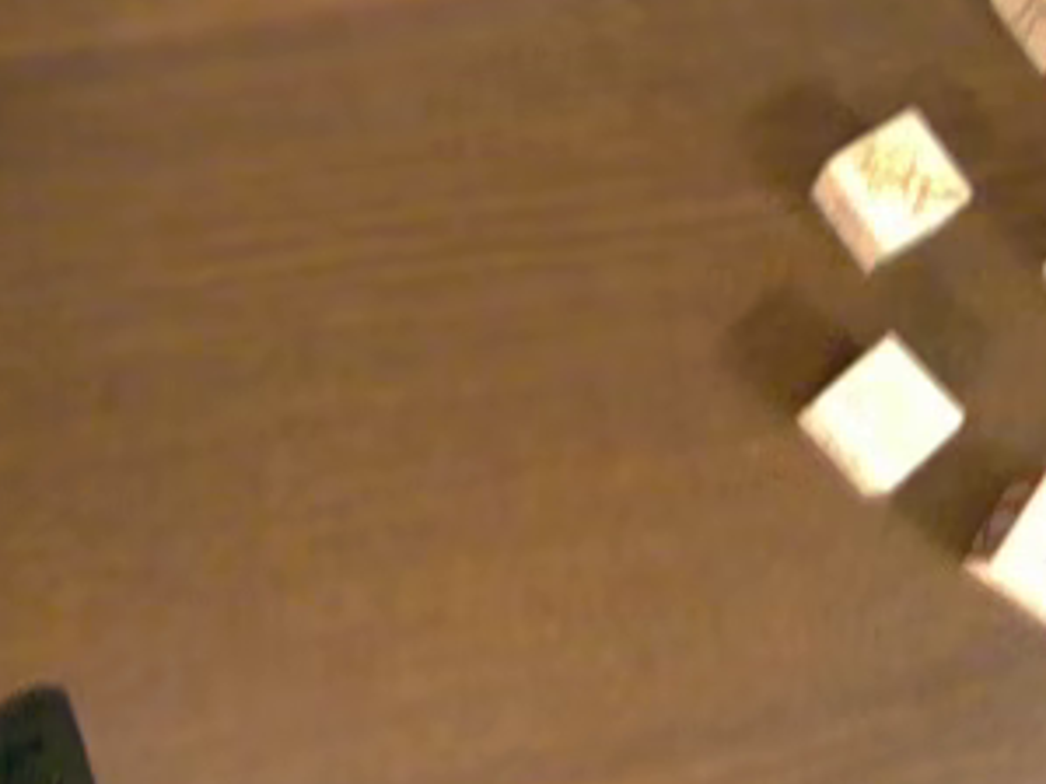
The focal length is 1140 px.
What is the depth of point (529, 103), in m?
0.35
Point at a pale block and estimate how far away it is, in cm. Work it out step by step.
Location: (879, 421)
Endpoints: (833, 463), (929, 375)
Span in pixels = √((929 - 833)² + (463 - 375)²) = 130 px
Physical span ≈ 3.5 cm
Distance = focal length · physical span / span in pixels = 1140 · 3.5 / 130 = 30.7 cm
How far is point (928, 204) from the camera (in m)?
0.32
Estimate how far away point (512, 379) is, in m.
0.34
